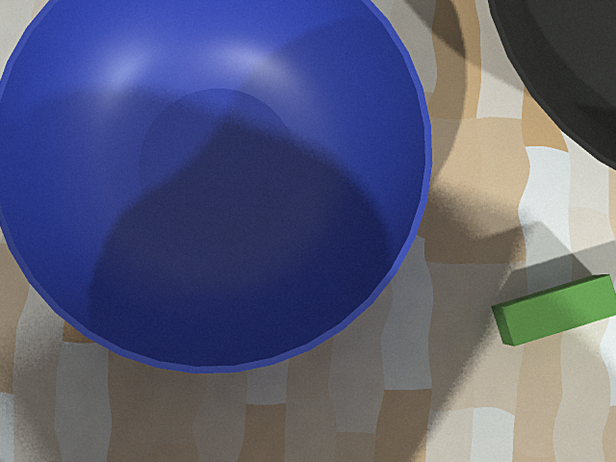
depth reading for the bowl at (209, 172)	501mm
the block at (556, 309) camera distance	481mm
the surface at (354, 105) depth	487mm
